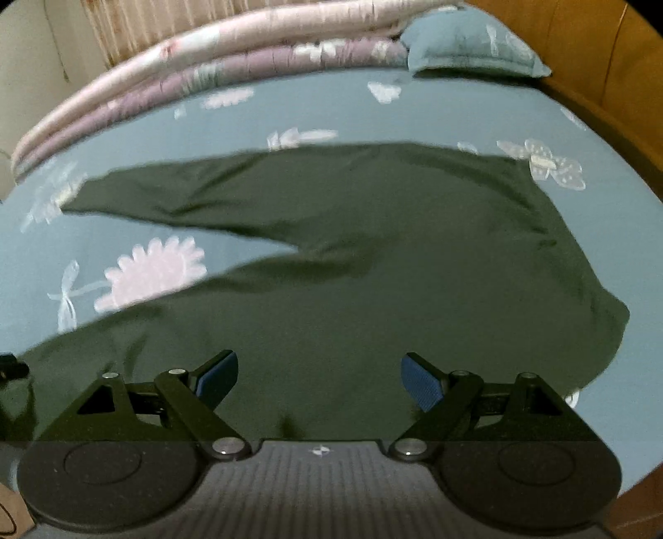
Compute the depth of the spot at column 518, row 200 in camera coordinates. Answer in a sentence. The camera is 0.301 metres from the spot at column 518, row 200.
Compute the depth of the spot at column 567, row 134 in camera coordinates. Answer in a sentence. The camera is 0.430 metres from the spot at column 567, row 134.
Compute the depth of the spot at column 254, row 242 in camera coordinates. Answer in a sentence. The camera is 0.307 metres from the spot at column 254, row 242.
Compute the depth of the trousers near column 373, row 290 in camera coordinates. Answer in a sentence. The camera is 0.250 metres from the trousers near column 373, row 290.
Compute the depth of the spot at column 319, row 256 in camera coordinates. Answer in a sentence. The camera is 0.271 metres from the spot at column 319, row 256.
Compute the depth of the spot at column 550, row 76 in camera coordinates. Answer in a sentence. The camera is 0.548 metres from the spot at column 550, row 76.
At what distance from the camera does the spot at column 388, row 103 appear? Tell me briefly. Roughly 0.517 metres.
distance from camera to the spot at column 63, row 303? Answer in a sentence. The camera is 0.286 metres from the spot at column 63, row 303.
